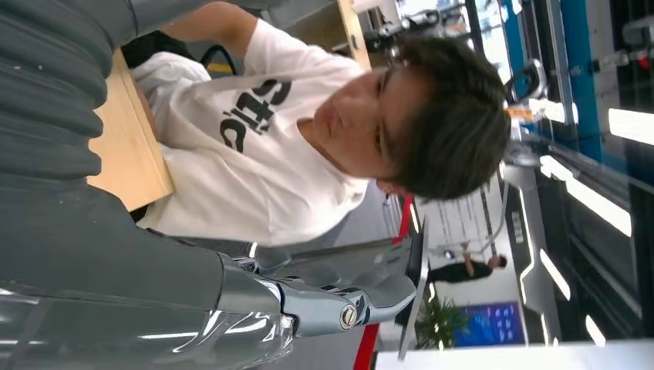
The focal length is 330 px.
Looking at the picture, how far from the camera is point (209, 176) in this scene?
51.4cm

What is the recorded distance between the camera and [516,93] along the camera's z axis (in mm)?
1764

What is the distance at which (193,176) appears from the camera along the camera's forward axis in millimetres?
515
